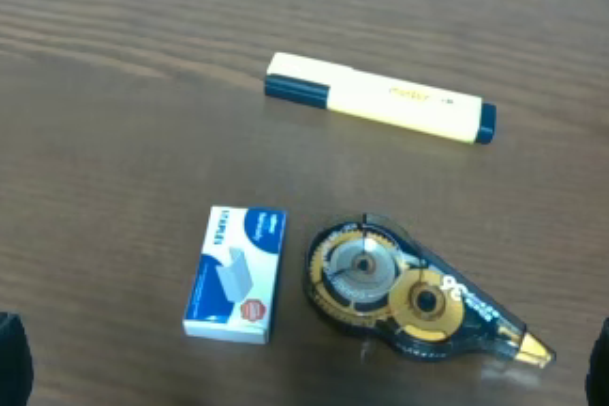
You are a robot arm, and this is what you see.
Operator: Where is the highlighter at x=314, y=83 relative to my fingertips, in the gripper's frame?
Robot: Right: 0.5 cm; down: 4.1 cm; forward: 21.7 cm.
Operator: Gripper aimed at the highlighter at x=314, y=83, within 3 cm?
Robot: No.
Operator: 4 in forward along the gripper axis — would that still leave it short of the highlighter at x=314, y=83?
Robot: Yes.
